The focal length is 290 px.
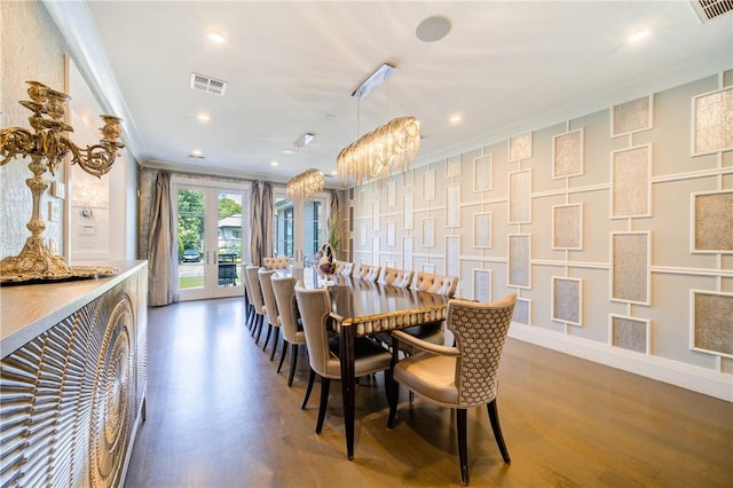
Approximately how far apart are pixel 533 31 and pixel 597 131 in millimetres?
1729

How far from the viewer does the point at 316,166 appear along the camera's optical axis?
6.23 meters

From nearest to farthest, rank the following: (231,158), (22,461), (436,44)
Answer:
(22,461) < (436,44) < (231,158)

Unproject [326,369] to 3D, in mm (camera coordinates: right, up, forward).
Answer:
(-277, -879, 2059)

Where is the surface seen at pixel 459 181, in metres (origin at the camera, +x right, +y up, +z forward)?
(1.56, 1.04, 4.90)

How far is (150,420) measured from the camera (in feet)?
7.04

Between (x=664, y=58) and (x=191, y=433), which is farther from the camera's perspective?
(x=664, y=58)

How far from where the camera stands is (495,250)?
14.3ft

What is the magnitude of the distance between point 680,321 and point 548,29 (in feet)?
9.43

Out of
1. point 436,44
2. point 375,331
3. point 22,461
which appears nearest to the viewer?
point 22,461

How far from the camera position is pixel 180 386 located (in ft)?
8.73

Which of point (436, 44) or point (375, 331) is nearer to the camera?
point (375, 331)

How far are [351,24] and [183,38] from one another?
133 cm

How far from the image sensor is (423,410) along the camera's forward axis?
7.66 ft

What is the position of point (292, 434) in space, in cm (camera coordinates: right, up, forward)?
(-51, -131, 202)

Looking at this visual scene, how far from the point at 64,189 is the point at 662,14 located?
4372mm

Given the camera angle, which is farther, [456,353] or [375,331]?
[375,331]

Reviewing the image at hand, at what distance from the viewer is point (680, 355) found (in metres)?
2.74

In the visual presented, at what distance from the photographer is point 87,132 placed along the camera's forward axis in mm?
3621

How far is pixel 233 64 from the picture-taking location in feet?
8.68

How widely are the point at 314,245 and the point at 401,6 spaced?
20.6 ft

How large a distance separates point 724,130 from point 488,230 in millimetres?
2397

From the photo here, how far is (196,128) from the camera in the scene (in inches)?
163
